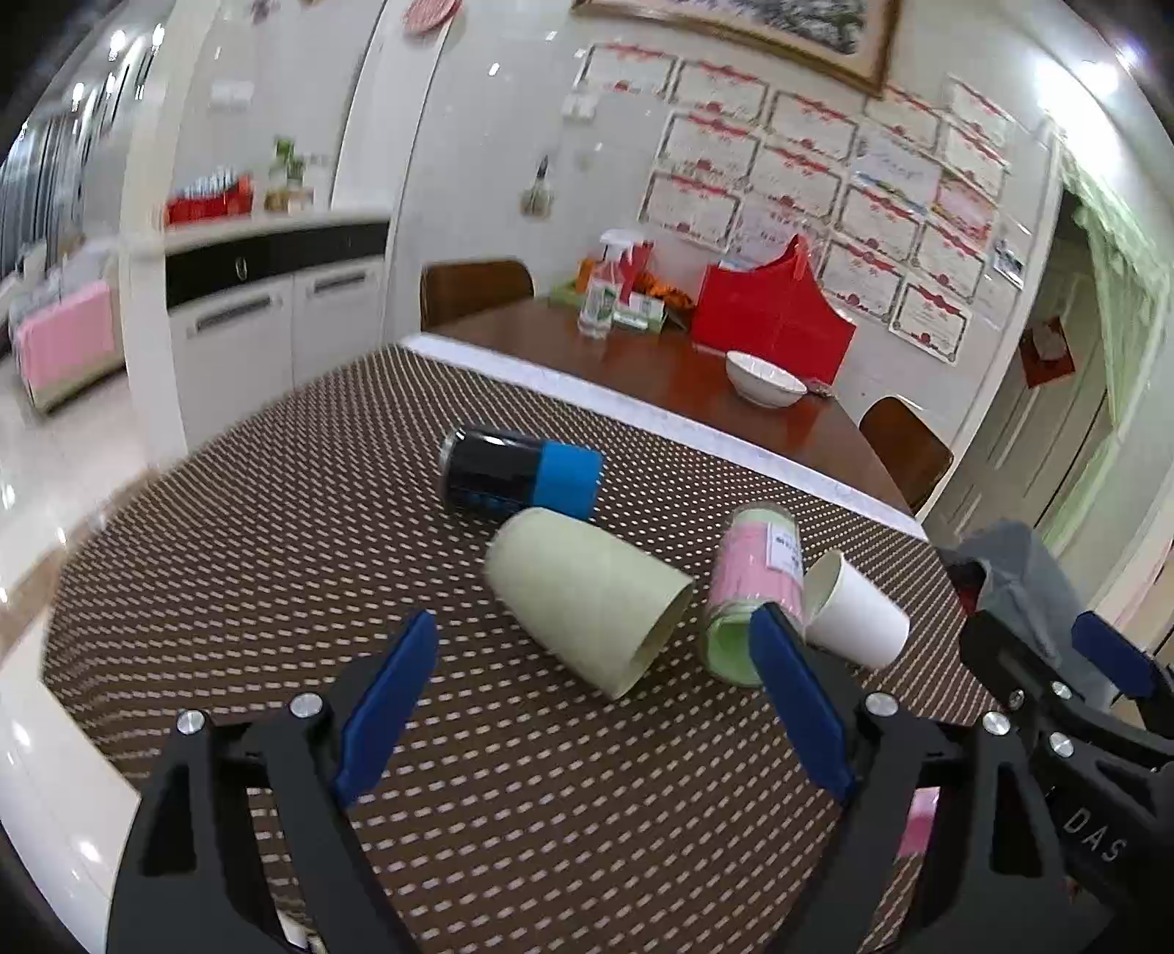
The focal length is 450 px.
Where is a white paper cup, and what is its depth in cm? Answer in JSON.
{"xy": [596, 601], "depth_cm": 22.4}
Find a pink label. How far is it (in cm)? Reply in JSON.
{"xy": [743, 574], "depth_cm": 27.4}
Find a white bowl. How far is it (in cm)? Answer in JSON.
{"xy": [760, 382], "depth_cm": 74.8}
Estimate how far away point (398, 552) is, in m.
0.294
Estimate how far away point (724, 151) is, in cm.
98.6
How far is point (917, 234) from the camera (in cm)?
93.0
